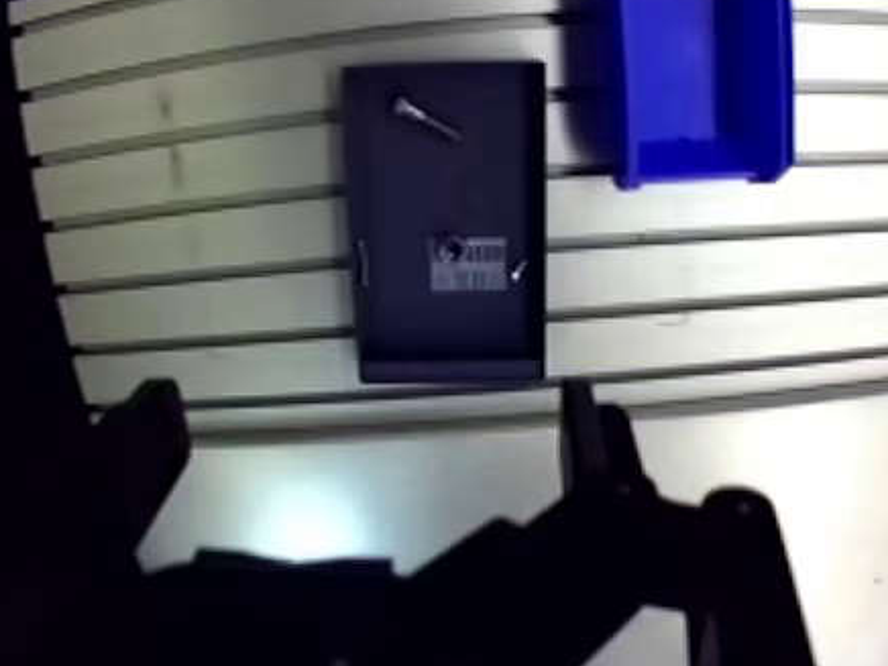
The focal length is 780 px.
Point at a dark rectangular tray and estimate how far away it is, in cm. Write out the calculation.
Pixel: (447, 194)
Endpoints: (444, 64), (444, 379)
Apparent size = 379 - 64 = 315 px
Actual size: about 20.7 cm
Distance from the camera = focal length * actual size / apparent size = 780 * 20.7 / 315 = 51.3 cm
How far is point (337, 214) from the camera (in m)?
0.516
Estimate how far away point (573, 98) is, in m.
0.495
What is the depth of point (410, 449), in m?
0.558
